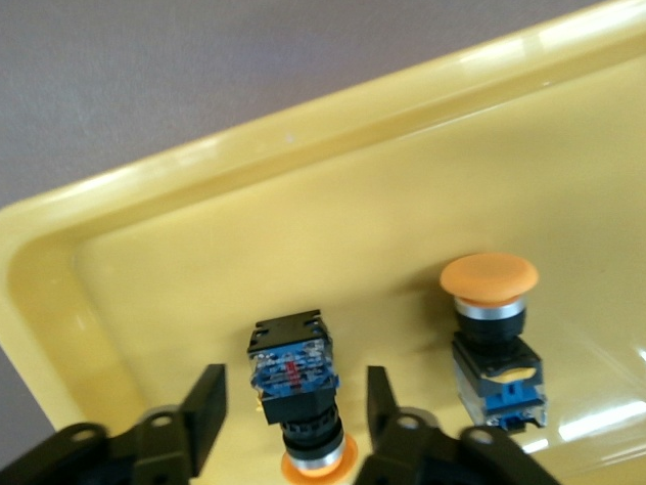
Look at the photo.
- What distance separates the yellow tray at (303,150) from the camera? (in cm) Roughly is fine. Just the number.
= 15
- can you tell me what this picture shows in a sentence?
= it's a close view from a gripper looking into a plastic tray that holds two mushroom-style push buttons, one facing up and the other facing down.
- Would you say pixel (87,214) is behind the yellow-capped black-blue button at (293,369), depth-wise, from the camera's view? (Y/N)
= N
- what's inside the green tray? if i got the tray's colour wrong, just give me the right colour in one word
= yellow
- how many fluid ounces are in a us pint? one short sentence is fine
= there are 16 us fluid ounces in a us pint.
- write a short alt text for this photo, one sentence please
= two push button switches with orange caps sit in a shiny yellow tray, with black gripper fingers reaching in from below.
